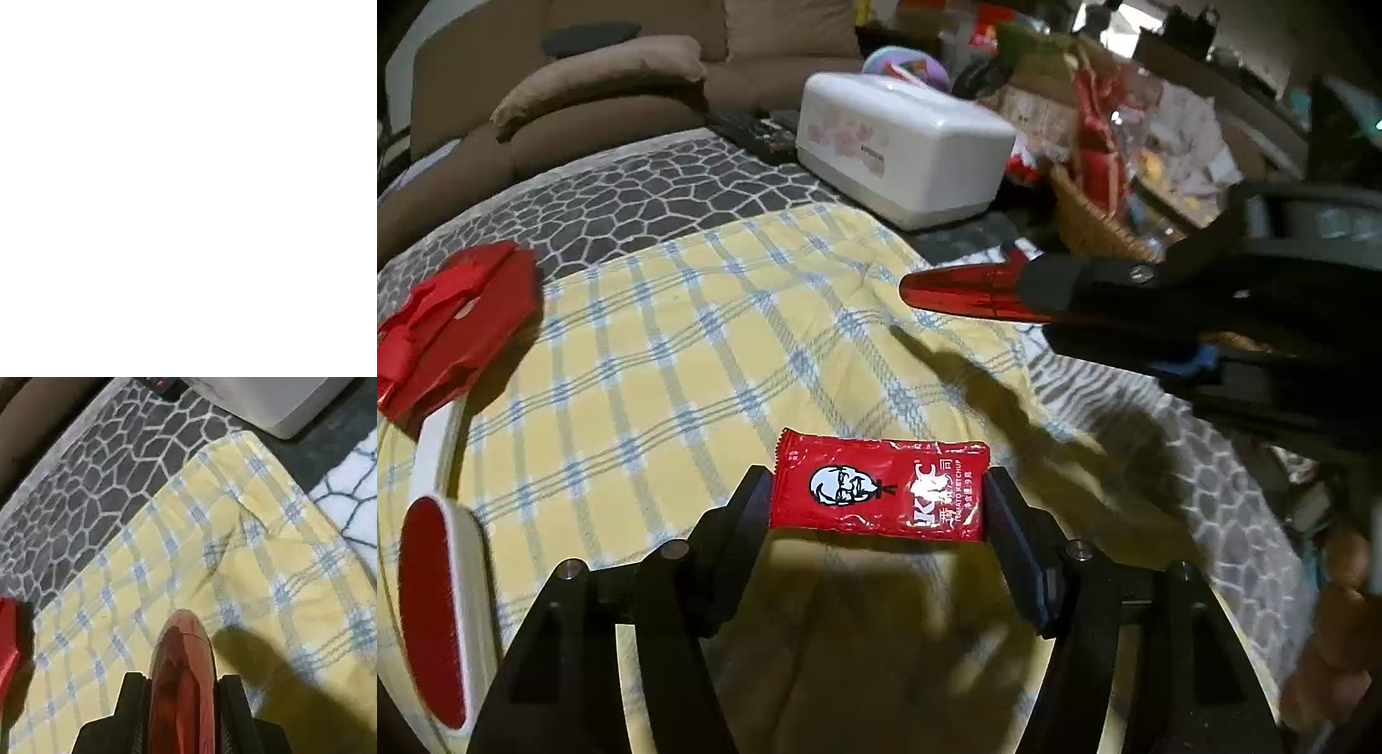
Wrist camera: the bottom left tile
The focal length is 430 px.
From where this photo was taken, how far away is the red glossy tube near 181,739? 9.8 centimeters
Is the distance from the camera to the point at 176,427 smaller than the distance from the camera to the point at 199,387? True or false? false
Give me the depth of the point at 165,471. 33.7 centimeters
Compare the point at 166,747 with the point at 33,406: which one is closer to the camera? the point at 166,747
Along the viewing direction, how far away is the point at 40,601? 37.9 centimeters
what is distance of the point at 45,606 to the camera 36.9 centimeters
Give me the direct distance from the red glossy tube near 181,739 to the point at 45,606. 29.9 centimeters
